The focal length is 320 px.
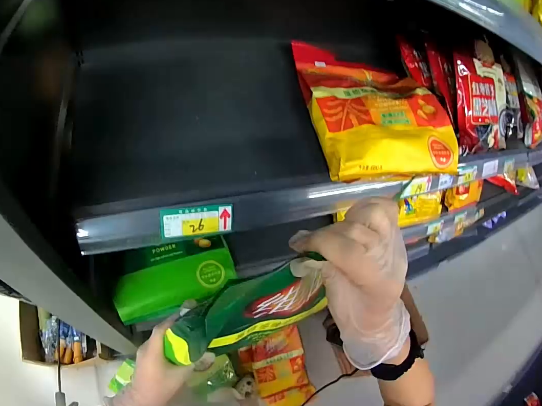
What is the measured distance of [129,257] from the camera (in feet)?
1.810

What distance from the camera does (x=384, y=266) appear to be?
181 mm

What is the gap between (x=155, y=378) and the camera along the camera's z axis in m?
0.287

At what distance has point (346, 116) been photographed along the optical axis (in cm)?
44.9

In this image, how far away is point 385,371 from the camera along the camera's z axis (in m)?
0.262

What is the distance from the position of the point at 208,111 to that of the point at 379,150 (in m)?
0.267

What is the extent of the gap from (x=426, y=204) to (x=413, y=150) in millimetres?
476

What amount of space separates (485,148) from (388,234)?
57.0 cm

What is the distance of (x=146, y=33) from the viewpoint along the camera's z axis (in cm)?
49.0

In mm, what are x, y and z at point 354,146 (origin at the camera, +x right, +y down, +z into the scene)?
(116, -76, 418)

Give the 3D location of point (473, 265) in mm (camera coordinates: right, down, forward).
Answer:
(1269, 375, 1623)

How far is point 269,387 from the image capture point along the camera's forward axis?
3.907ft

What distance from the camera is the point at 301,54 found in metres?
0.578

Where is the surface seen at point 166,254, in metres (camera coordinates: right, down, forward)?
(-0.194, 0.097, 0.561)

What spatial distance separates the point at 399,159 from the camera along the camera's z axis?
16.52 inches
